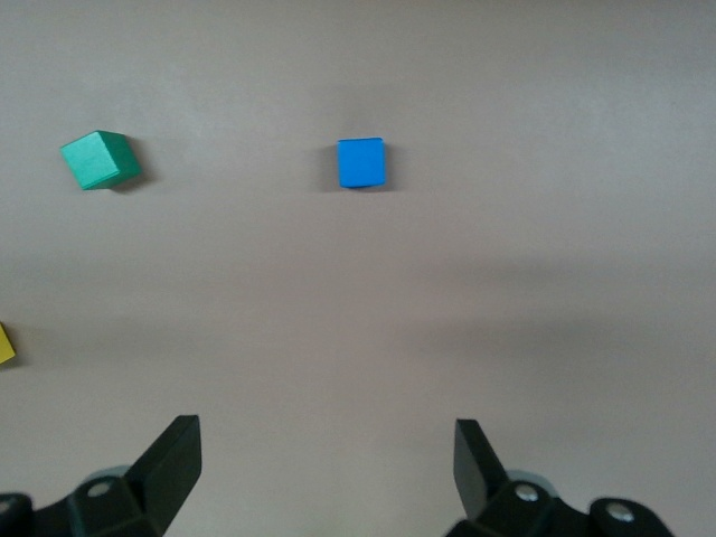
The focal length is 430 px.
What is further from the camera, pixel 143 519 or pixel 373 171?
pixel 373 171

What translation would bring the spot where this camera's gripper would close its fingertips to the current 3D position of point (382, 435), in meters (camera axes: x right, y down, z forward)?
(0.039, 0.164, 0.420)

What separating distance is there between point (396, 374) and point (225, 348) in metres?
0.224

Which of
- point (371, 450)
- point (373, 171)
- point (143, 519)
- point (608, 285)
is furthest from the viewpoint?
point (371, 450)

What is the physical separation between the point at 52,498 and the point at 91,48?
59.6 centimetres

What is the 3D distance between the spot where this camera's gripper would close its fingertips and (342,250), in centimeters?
37.5

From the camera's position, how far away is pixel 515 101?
0.494 m

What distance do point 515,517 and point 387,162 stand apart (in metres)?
0.451

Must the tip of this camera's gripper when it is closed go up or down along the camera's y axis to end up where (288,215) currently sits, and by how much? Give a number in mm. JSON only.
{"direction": "up", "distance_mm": 126}

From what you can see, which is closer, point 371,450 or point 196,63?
point 196,63

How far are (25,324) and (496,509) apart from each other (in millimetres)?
644

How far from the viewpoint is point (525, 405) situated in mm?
575

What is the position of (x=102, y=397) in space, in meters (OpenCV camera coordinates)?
(-0.343, 0.169, 0.570)

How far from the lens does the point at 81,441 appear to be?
584 millimetres

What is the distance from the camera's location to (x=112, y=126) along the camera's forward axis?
0.498 metres

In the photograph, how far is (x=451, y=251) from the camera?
530 mm

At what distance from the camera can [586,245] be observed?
20.82 inches

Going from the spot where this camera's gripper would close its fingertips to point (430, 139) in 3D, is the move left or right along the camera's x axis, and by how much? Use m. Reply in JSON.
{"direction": "right", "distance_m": 0.091}

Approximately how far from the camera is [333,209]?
0.519 metres

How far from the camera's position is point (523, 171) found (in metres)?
0.510

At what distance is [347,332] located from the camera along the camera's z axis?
0.552m

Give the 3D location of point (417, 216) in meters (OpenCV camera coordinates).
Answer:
(0.068, -0.065, 0.521)

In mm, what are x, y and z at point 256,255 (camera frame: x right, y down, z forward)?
(-127, -18, 530)

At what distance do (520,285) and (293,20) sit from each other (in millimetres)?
408

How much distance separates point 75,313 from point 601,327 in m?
0.671

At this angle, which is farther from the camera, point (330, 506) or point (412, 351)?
point (330, 506)

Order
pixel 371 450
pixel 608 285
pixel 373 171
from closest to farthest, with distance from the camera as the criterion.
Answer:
pixel 373 171, pixel 608 285, pixel 371 450
